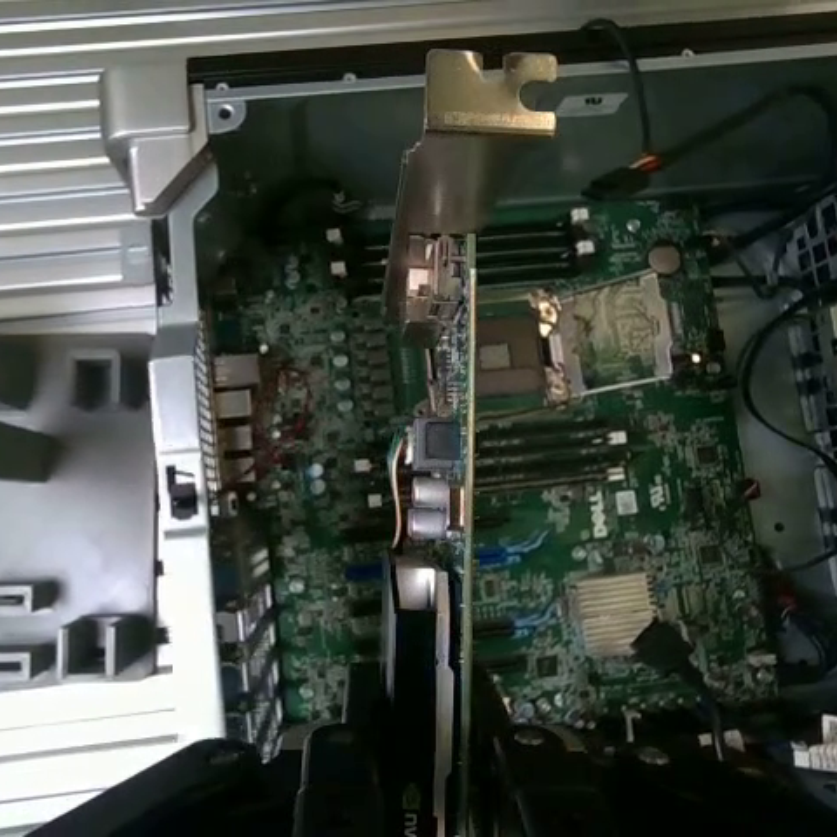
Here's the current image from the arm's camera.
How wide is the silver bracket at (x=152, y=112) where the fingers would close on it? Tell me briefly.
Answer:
Around 1.6 inches, I'd say.
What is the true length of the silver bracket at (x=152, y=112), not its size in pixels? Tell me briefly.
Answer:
It's 2.2 inches long.
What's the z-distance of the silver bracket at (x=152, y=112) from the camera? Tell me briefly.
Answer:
Somewhere near 10.3 inches.
